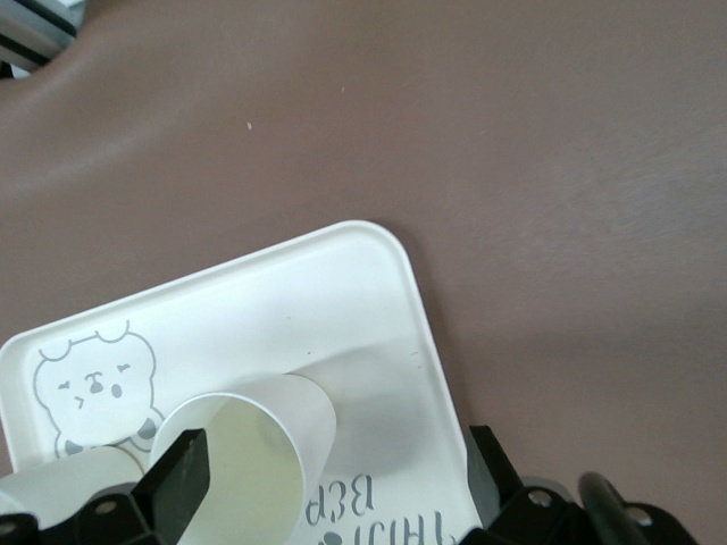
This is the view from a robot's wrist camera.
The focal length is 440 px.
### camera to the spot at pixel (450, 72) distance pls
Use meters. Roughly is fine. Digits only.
0.26

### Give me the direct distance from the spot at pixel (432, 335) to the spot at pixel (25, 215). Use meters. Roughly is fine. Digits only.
0.31

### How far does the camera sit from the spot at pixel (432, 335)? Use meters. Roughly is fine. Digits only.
0.25

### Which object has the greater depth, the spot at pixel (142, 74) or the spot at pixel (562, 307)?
spot at pixel (142, 74)

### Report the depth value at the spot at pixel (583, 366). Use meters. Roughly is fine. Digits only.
0.24

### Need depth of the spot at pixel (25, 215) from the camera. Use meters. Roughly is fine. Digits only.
0.32

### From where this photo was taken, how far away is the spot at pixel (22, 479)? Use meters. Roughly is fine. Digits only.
0.23

